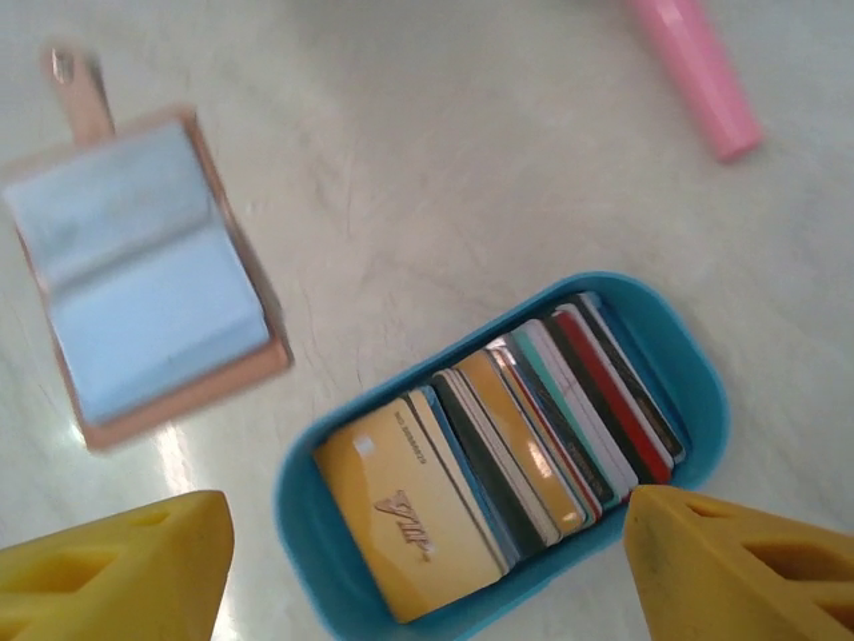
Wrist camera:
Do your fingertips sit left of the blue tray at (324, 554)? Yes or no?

no

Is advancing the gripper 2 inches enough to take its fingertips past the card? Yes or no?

no

